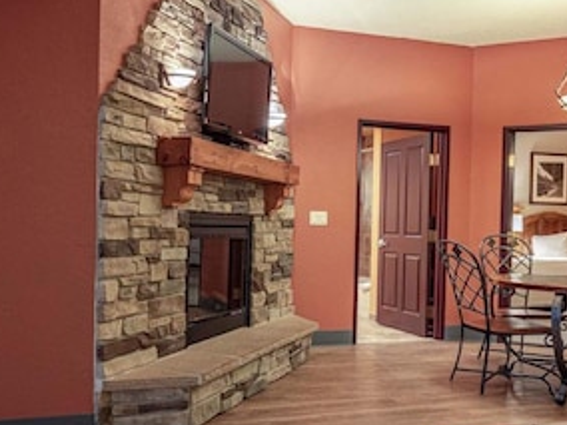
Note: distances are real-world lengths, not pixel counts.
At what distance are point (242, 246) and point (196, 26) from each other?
58.6 inches

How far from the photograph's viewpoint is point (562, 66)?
234 inches

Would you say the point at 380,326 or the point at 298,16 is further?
the point at 380,326

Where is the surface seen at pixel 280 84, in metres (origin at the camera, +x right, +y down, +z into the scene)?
(-0.05, -1.03, 5.05)

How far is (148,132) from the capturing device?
123 inches

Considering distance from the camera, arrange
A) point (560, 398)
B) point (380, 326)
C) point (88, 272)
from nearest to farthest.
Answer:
point (88, 272), point (560, 398), point (380, 326)

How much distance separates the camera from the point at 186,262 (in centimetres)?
349

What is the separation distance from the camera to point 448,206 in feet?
19.8

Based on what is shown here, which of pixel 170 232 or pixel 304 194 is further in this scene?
pixel 304 194

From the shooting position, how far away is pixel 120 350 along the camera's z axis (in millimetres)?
2897

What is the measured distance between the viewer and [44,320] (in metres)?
2.69

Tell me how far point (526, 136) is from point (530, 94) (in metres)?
2.92

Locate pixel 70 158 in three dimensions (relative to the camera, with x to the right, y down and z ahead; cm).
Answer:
(-99, -25, 274)

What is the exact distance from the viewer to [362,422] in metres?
3.39

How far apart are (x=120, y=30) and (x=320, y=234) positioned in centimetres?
288

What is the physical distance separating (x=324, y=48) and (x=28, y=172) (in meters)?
3.43

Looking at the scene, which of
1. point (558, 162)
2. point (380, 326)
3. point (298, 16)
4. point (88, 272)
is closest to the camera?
point (88, 272)

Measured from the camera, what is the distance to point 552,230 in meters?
9.18

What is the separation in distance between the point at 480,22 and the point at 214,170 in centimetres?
320

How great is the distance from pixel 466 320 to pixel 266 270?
2220 mm

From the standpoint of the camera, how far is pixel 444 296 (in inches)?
233

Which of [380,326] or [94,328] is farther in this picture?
[380,326]

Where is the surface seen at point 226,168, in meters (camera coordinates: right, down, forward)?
(-0.34, -0.25, 3.48)
